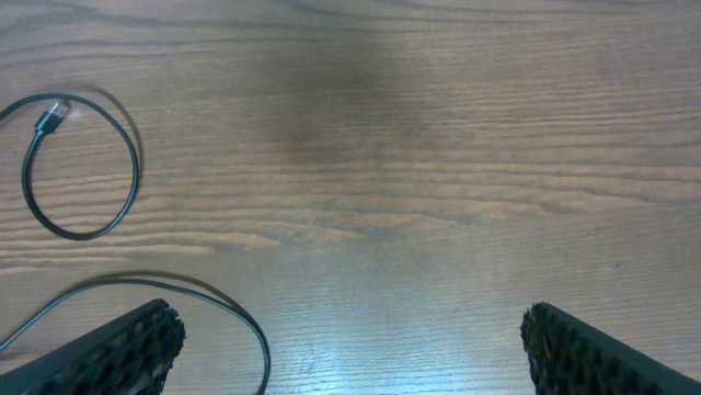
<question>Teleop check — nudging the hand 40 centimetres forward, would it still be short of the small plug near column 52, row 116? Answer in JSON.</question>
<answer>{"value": false}</answer>
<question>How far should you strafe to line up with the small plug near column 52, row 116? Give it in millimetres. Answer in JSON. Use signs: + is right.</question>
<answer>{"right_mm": -276}</answer>
